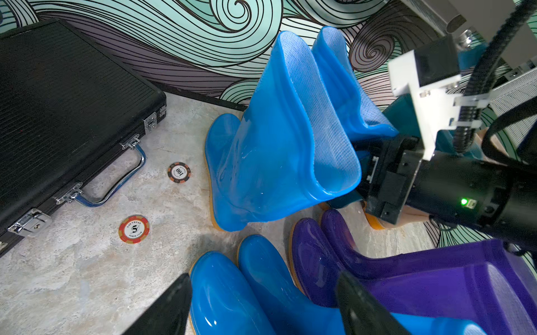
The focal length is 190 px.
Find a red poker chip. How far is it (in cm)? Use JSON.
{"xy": [133, 231], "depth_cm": 29.2}
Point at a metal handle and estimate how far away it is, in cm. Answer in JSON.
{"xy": [135, 145], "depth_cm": 31.9}
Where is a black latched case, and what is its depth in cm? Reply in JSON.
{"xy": [77, 103], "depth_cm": 27.4}
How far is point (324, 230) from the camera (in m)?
0.416
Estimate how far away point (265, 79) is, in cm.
18.2
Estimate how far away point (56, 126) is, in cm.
25.1
